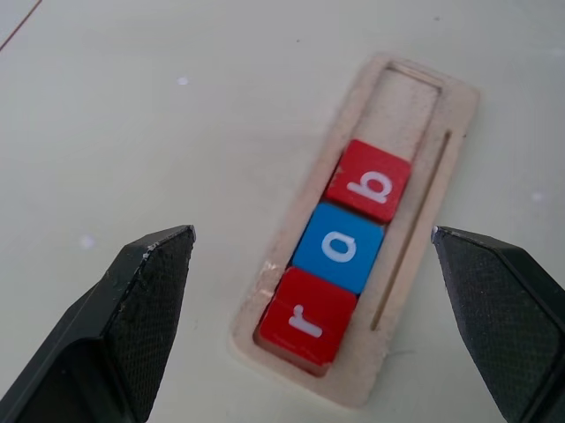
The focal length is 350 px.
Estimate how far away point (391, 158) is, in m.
0.159
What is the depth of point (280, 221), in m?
0.156
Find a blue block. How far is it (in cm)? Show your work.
Location: (340, 244)
Opposite edges: (304, 230), (372, 262)
Apparent size = √((372 − 304)² + (262 − 230)²) = 75 px
True size ≈ 3.1 cm
Distance = focal length × true size / apparent size = 350 × 3.1 / 75 = 14.5 cm
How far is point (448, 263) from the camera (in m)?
0.094
